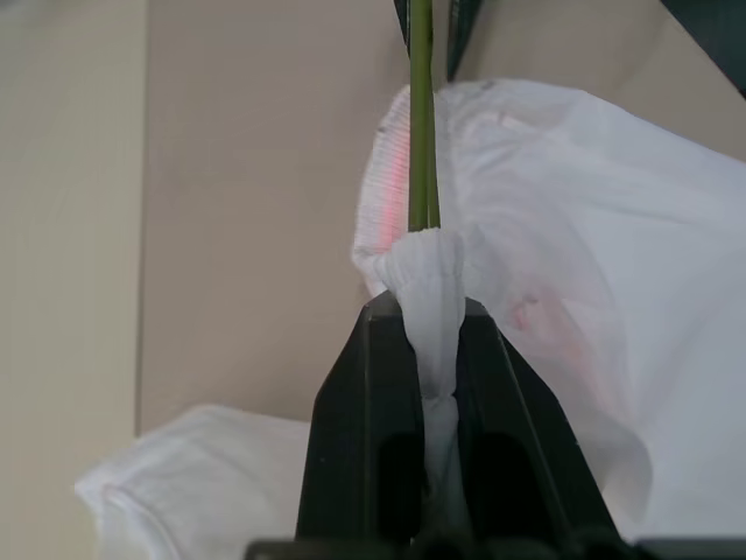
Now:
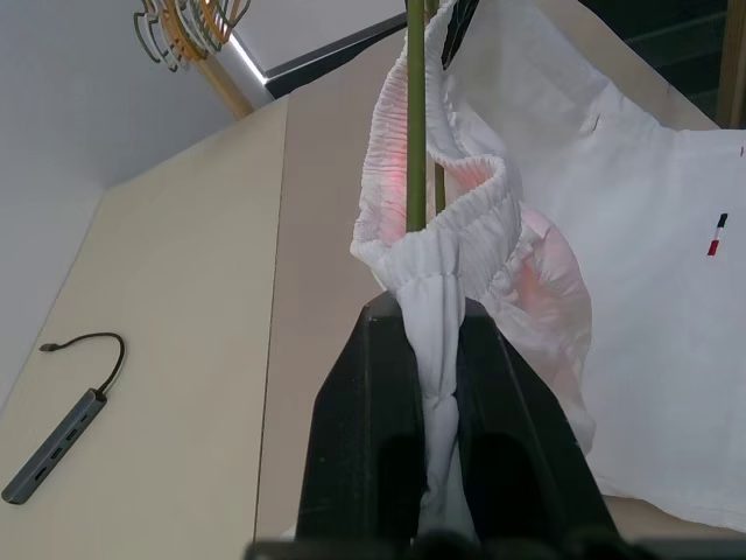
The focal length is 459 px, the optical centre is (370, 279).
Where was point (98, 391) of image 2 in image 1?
out of view
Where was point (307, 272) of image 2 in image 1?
[180, 160]
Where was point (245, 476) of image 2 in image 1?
[117, 402]
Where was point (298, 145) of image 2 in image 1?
[165, 0]
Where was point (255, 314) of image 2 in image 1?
[120, 213]
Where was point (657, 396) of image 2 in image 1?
[568, 291]
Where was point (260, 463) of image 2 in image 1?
[134, 386]
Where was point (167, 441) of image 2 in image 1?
[20, 368]
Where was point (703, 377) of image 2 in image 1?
[614, 269]
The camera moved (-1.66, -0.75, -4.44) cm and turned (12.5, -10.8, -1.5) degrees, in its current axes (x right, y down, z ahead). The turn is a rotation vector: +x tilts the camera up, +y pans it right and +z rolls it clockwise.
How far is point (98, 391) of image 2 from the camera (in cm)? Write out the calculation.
Match in image 1: out of view, so can't triangulate
Estimated depth ≈ 47.0 cm
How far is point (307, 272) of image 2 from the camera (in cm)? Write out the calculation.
Match in image 1: (180, 160)
Lens distortion: small
Corrected for the turn = (180, 160) rotated by (-12.5, 10.8, 1.5) degrees = (281, 263)
Shift in x = 281 − 307 = -26 px
Pixels from centre = 281 − 370 = -89 px
Depth = (focal length × move right − pixels from centre × move ahead) ÷ shift = (459 × (-1.66) − (-89) × (-4.44)) ÷ (-26) = (-761.94 − 395.16) ÷ (-26) = -1157.1 ÷ (-26) = 44.5 cm
